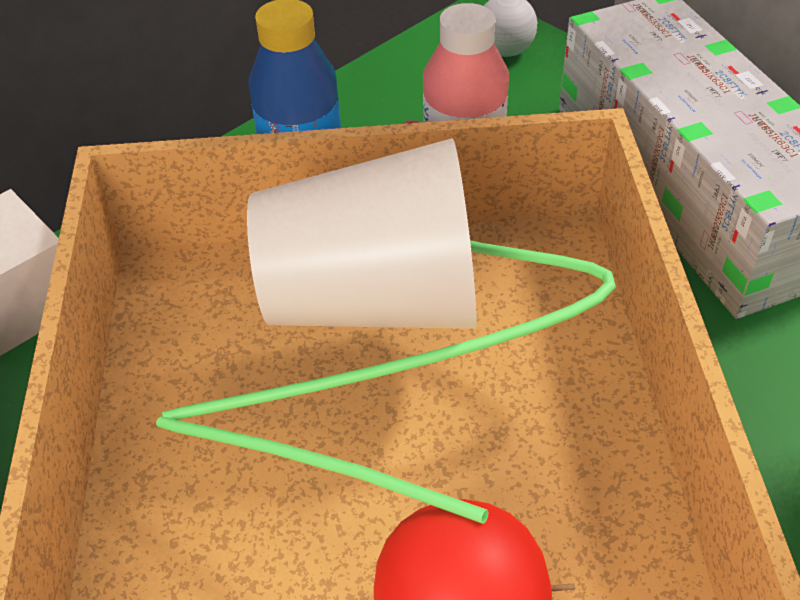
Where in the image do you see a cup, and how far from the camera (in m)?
(366, 245), 0.425 m

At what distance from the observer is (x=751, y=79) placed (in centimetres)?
57.0

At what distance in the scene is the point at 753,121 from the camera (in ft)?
1.788

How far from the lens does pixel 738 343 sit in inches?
21.00

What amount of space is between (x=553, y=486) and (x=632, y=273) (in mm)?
127

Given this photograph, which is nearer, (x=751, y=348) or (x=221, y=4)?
(x=751, y=348)

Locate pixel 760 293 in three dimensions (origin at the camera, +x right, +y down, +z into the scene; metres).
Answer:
(0.194, -0.004, 0.534)

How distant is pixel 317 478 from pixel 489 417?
92 mm

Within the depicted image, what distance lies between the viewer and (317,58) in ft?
1.745

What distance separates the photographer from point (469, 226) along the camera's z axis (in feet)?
1.950

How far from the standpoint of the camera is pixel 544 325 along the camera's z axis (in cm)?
45.0

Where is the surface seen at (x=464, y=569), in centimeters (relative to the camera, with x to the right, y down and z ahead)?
(2.4, 9.9, 36.6)

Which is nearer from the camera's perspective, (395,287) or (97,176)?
(395,287)

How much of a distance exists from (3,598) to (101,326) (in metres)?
0.190

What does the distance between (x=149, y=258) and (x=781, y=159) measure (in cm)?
35.7

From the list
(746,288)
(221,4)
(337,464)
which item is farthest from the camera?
(221,4)

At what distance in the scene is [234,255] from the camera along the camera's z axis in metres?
0.583

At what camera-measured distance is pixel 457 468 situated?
482mm
